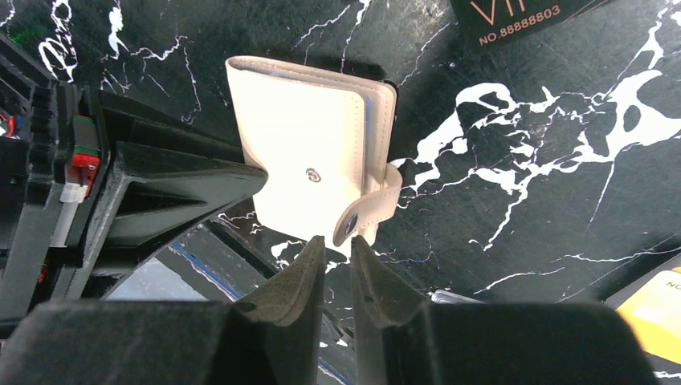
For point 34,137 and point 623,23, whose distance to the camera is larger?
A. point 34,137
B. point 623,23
A
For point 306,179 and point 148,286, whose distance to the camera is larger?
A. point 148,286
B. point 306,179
A
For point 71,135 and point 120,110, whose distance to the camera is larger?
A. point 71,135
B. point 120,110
B
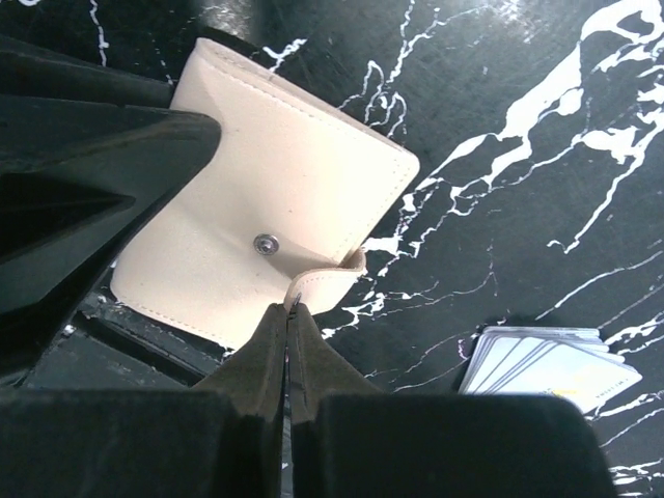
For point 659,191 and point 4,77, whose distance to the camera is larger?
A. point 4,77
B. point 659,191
B
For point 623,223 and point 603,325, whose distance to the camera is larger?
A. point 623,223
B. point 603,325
B
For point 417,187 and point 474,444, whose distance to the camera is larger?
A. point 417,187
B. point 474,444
A
